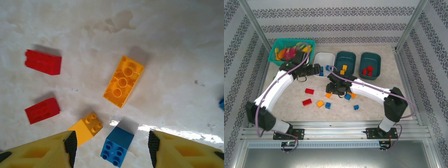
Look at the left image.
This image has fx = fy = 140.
- Estimate the left/right move needed to align the gripper with the orange cube at pixel (85, 127).
- Left by 1.5 inches.
- State the distance between the gripper fingertips and the blue brick at pixel (117, 147).
- About 3.8 inches.
- Going 1 inch along the direction the fingers point: short of the orange cube at pixel (85, 127) still?
- Yes.
